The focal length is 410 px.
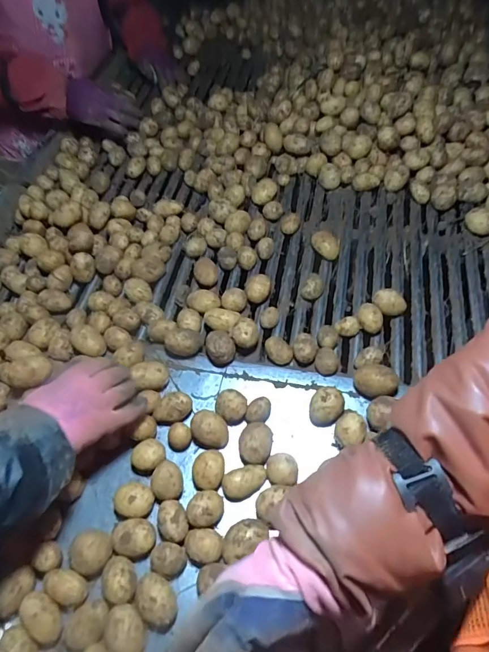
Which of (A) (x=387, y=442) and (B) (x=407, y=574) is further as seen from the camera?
(A) (x=387, y=442)

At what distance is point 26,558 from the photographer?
1.600 ft

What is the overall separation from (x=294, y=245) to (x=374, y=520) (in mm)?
535

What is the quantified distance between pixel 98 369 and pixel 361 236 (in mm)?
541

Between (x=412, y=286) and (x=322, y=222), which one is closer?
(x=412, y=286)

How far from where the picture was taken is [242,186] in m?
0.808

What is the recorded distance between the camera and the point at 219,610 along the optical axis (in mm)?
322

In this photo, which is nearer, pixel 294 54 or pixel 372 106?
pixel 372 106

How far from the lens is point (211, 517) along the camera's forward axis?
0.485m

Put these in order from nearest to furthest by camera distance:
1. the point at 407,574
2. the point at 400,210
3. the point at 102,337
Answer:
the point at 407,574, the point at 102,337, the point at 400,210

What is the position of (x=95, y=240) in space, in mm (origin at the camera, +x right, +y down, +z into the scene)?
(-272, -157, 754)

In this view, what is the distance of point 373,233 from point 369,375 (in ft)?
1.128

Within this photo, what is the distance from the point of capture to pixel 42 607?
1.468ft

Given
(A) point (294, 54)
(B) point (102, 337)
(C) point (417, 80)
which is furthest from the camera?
(A) point (294, 54)

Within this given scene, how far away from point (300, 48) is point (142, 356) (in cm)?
92.2

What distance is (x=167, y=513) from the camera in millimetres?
489

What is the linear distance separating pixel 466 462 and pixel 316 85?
33.42 inches

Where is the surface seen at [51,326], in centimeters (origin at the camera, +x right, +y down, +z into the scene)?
(-30.5, 0.1, 65.1)

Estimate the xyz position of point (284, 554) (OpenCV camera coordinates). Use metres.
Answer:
(0.030, 0.171, 0.308)

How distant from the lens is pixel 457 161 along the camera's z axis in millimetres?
830

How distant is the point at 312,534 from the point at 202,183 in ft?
2.284

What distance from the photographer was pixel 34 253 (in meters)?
0.745

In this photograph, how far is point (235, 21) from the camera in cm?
119.3
